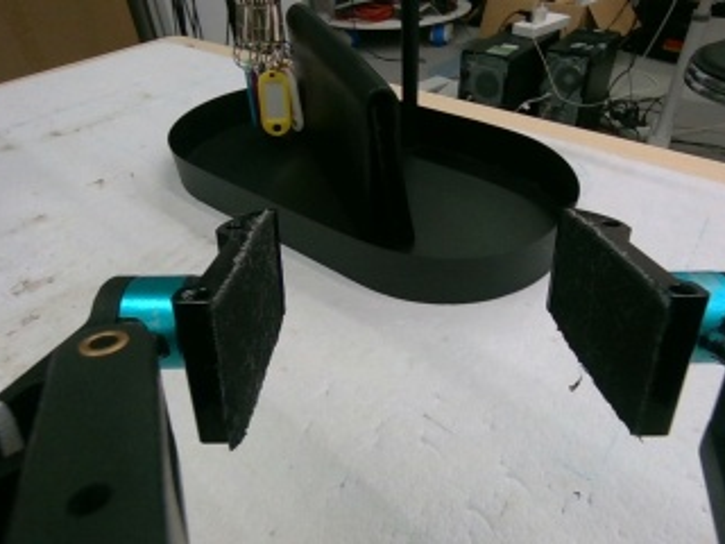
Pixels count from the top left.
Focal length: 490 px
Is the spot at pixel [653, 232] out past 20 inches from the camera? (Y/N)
N
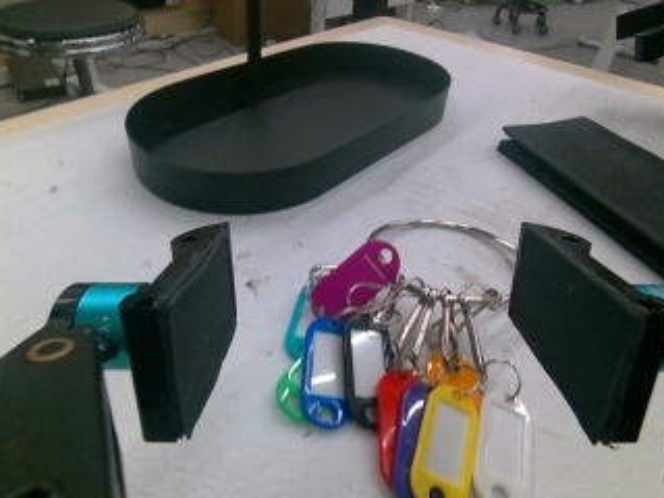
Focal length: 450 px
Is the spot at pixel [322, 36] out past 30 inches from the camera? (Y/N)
N
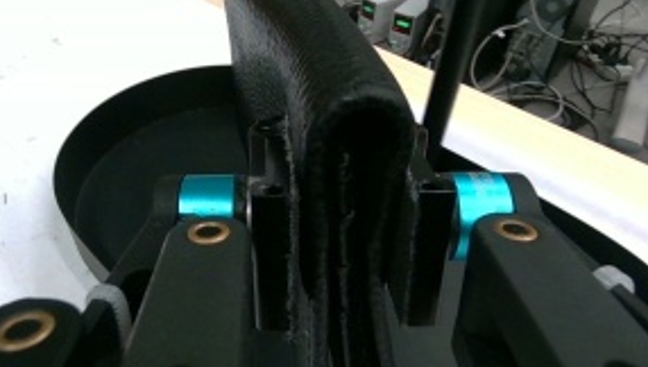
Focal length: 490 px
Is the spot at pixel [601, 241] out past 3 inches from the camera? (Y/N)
Y
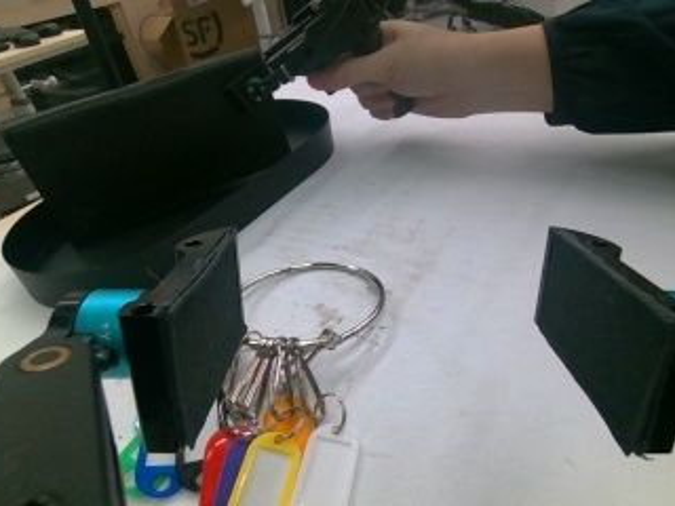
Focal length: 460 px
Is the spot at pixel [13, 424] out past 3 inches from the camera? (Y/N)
N
